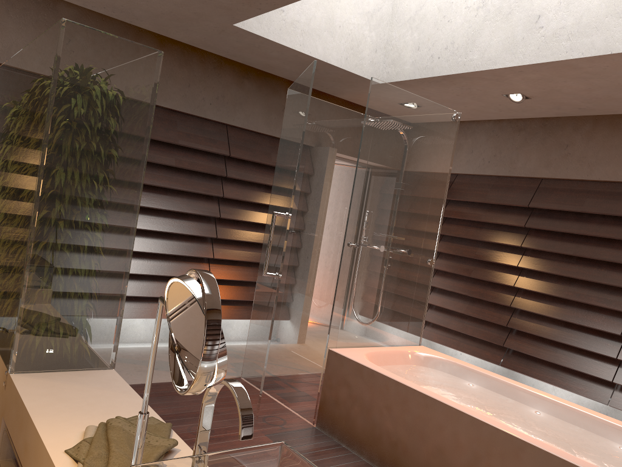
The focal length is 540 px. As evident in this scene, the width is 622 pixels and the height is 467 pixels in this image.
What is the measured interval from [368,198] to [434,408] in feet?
4.40

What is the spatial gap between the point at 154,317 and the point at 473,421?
3017 millimetres

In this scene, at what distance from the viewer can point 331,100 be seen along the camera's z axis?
18.4ft

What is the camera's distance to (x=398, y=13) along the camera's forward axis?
4.50 metres

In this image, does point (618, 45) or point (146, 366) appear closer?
point (618, 45)

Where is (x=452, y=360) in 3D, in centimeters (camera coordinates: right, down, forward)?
(94, 85, 359)

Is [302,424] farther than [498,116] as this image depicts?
No

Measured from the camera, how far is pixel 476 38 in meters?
3.85

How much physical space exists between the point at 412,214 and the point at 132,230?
7.13ft

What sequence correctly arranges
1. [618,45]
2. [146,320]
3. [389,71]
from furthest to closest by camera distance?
[146,320]
[389,71]
[618,45]

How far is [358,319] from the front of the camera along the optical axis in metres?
3.50

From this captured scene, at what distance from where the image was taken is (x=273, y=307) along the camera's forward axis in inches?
126

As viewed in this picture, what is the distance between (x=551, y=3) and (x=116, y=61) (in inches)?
111

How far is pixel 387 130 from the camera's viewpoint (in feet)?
11.3

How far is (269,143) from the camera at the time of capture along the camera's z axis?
528cm

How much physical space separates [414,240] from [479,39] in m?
1.51

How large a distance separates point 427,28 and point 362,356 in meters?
2.60

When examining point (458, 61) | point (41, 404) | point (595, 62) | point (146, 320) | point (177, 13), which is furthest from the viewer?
point (146, 320)

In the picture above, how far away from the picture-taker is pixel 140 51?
1.94 metres

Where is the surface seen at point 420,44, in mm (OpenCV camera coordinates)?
(865, -1496, 4273)

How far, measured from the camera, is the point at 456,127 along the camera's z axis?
152 inches

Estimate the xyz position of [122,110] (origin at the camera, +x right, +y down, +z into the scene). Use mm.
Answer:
(-674, -439, 1925)

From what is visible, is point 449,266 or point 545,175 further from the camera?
point 449,266
